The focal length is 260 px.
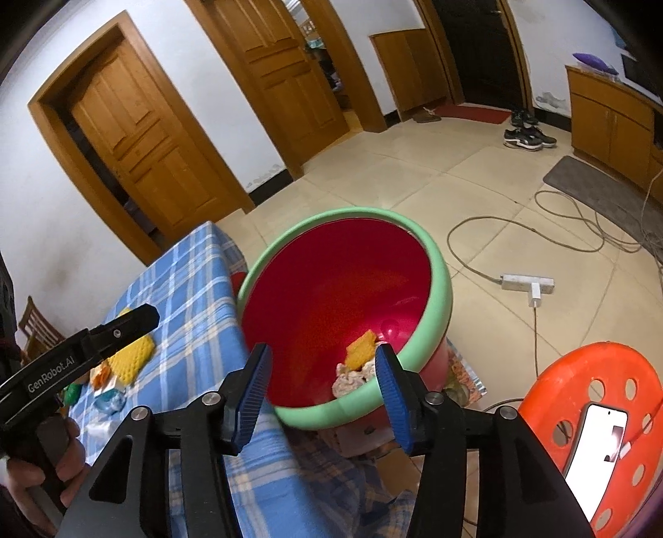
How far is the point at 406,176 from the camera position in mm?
1304

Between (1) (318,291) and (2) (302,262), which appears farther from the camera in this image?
(1) (318,291)

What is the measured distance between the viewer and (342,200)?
1.395 metres

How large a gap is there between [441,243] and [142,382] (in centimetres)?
98.5

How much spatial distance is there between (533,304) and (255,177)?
1825mm

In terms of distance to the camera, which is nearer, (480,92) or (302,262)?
(302,262)

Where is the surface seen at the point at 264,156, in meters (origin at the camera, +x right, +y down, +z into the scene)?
(-0.446, -0.922, 1.666)

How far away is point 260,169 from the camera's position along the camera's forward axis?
5.609 feet

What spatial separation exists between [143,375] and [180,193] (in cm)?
200.2

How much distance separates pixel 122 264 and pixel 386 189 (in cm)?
196.4

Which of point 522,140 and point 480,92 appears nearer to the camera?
point 522,140

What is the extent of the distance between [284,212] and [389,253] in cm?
139.3

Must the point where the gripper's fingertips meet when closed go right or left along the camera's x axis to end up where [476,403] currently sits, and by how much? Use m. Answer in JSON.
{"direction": "right", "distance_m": 0.385}

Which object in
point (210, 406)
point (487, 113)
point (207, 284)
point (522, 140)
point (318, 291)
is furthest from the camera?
point (487, 113)

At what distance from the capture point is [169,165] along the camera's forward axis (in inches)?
62.58

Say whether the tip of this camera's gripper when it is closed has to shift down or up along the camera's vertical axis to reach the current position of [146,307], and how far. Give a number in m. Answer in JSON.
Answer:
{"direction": "up", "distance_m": 0.020}

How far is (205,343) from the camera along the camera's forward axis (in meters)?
0.237

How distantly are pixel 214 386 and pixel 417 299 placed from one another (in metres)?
0.287

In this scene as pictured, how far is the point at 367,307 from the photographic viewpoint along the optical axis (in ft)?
1.391

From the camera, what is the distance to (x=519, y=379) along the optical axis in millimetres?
498

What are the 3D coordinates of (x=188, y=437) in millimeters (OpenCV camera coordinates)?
(-38, 43, 54)

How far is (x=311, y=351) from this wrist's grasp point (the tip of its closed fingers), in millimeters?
286

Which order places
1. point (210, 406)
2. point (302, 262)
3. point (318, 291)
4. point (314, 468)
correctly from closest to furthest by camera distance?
point (210, 406), point (314, 468), point (302, 262), point (318, 291)

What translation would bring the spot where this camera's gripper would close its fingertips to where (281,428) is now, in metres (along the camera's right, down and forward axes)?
(-0.033, 0.069, 0.034)

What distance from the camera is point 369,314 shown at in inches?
17.20

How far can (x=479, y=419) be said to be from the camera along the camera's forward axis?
6.5 cm

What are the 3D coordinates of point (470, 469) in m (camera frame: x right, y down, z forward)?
(0.321, 0.415, 0.388)
